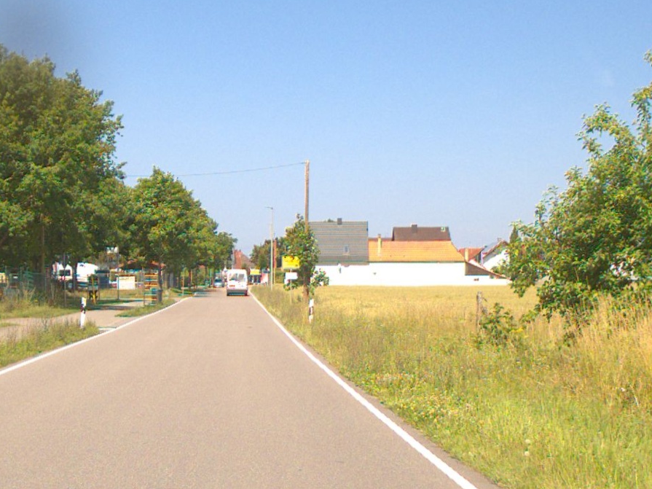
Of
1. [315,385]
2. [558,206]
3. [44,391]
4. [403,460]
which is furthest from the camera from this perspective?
[558,206]

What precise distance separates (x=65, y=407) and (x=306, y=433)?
368 centimetres

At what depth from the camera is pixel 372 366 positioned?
19385mm

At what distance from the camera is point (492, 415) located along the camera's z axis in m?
12.1

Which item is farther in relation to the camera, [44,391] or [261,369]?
[261,369]

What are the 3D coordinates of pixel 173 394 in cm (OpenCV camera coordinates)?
(-214, 201, 1633)

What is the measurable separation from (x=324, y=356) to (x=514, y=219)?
692cm

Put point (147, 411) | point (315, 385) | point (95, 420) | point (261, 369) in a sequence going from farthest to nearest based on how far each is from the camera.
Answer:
point (261, 369) > point (315, 385) > point (147, 411) > point (95, 420)

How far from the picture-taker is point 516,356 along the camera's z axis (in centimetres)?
1958

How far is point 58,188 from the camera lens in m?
55.7

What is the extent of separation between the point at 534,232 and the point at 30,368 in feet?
29.7

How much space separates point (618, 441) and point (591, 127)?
11763 mm

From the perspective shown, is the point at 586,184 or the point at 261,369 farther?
the point at 261,369

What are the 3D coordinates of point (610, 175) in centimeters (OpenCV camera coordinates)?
(443, -101, 1885)

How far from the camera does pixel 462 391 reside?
15.0 m

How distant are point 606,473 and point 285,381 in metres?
10.4

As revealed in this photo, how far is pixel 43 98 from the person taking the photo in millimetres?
61212

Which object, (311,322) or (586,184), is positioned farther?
(311,322)

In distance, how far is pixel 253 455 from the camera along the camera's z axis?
34.6 feet

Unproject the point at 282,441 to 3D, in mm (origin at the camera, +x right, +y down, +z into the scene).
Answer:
(-436, 1868, 11634)

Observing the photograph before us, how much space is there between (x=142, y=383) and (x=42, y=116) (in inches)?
1628

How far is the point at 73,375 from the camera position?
19227 mm

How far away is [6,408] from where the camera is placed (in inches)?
554
